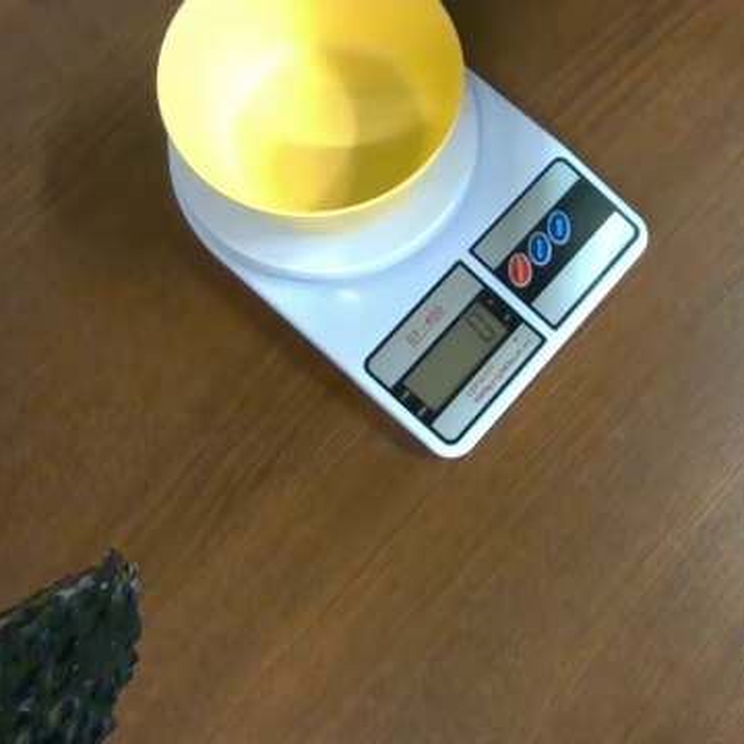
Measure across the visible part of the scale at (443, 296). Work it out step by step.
Real size ≈ 15.0 cm
Opposite edges: (295, 326), (503, 99)
Apparent size = √((503 − 295)² + (326 − 99)²) = 308 px
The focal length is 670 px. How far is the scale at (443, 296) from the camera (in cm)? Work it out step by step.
Depth = focal length × real size ÷ apparent size = 670 × 15.0 ÷ 308 = 32.6 cm
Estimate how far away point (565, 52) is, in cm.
36.3
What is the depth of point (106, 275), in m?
0.327
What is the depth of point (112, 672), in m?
0.088
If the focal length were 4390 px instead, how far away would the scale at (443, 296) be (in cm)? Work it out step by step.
Depth = focal length × real size ÷ apparent size = 4390 × 15.0 ÷ 308 = 213.8 cm
